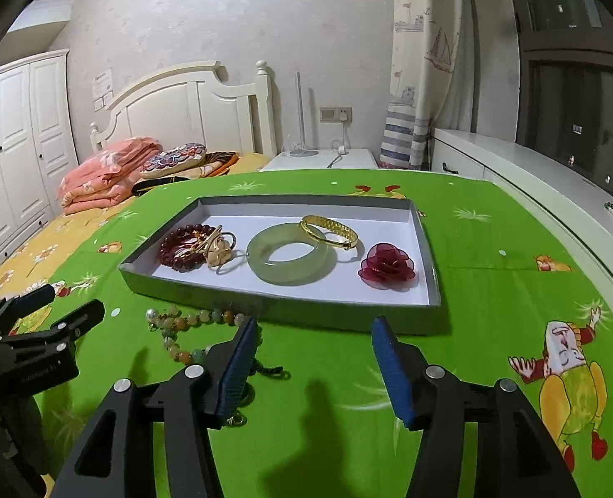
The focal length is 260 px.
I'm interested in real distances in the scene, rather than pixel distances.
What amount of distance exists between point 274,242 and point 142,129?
1.776 metres

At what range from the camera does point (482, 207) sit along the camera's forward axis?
330 millimetres

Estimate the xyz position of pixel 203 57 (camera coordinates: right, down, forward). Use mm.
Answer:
(-627, -1153, 1125)

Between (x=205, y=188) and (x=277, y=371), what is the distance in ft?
1.428

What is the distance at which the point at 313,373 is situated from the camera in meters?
0.151

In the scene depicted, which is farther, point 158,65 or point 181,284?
point 158,65

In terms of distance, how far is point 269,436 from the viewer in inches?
4.61

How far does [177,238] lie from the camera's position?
0.294m

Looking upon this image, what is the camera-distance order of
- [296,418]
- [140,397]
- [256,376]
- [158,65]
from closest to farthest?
1. [140,397]
2. [296,418]
3. [256,376]
4. [158,65]

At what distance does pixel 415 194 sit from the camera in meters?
0.375

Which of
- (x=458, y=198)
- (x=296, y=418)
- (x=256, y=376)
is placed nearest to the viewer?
(x=296, y=418)

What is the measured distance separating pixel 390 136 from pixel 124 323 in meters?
1.144

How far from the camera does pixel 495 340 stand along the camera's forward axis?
0.479 feet

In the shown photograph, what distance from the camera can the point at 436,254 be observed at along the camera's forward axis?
24.2 cm

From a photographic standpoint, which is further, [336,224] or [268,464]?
[336,224]

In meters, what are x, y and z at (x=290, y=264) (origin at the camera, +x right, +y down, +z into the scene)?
(-0.013, 0.013, 0.219)

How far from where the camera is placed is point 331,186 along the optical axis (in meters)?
0.421

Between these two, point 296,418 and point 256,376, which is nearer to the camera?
point 296,418

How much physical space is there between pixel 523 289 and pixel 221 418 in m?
0.266

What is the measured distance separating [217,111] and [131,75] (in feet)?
2.770

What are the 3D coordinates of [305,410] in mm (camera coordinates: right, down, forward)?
(-1, 95, 130)

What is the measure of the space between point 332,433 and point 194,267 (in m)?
0.210

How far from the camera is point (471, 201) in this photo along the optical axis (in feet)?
1.151
